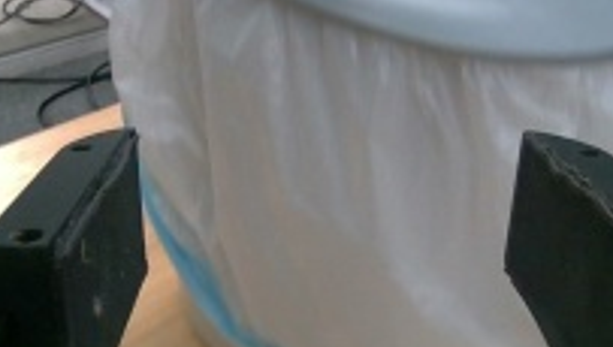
Prompt: How far away from the viewer does the point at (409, 16) sit in mm? A rough figure will do.
Response: 191 millimetres

Prompt: Give an estimate of the distance between the bin at (327, 279) and the white liner bag at (400, 128). In mm, please. A rough figure will do.
Response: 67 millimetres

Prompt: How far does the point at (397, 227) lie from the point of view of this shot in mm? A rough figure will do.
Response: 218 millimetres

Prompt: Check if the white liner bag at (400, 128) is closer to camera than the bin at (327, 279). (yes/no)
Response: Yes

Prompt: Find the distance between the point at (400, 261) and the camera. In mm, please. A rough figure will do.
Response: 223 millimetres

Prompt: Estimate depth: the point at (578, 324). In mm, please. A rough figure will do.
Response: 90 millimetres

Prompt: Measure the straight-line distance from the point at (116, 173) to the point at (578, 324). In mm, please. A rough figure will do.
Response: 68 millimetres

Prompt: How far is the point at (505, 191) from where the picture was taken in mm? A rough figure will do.
Response: 208 millimetres

